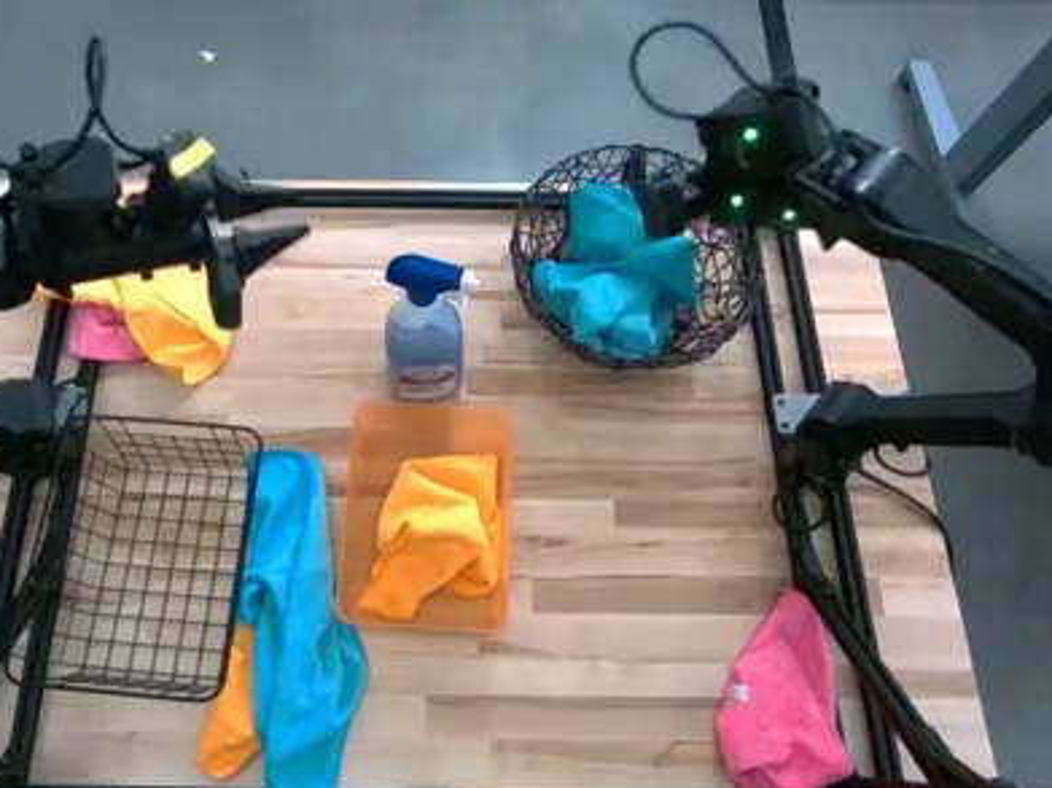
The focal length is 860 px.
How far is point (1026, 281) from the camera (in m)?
0.655
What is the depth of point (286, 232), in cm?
73.2
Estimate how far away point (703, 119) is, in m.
0.791
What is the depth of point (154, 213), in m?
0.685
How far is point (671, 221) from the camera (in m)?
0.809
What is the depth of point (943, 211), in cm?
67.2
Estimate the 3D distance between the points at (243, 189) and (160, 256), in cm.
9.7
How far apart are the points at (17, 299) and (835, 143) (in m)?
0.675
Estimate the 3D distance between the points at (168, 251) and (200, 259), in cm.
2.9
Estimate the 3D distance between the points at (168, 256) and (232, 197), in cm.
8.2
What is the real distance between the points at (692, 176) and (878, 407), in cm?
30.5
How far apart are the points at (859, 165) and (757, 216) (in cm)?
10.3
